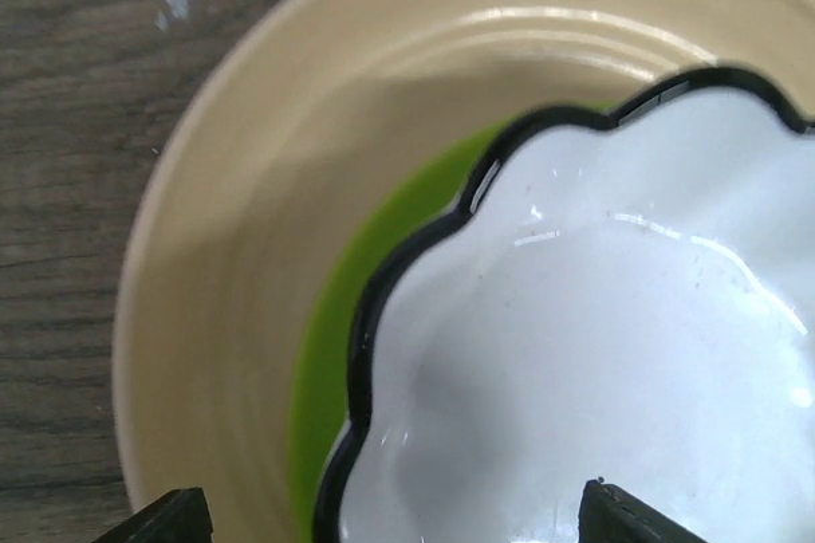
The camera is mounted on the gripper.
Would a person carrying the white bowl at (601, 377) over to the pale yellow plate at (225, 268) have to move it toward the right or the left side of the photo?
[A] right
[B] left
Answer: B
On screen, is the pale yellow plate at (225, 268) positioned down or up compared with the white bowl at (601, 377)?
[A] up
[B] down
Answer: A
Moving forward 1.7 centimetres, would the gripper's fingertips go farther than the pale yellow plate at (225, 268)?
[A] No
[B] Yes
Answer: A
